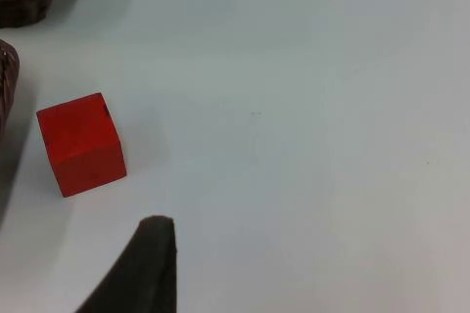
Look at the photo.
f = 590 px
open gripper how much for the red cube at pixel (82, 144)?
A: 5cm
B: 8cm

A

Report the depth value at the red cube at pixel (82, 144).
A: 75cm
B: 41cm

B

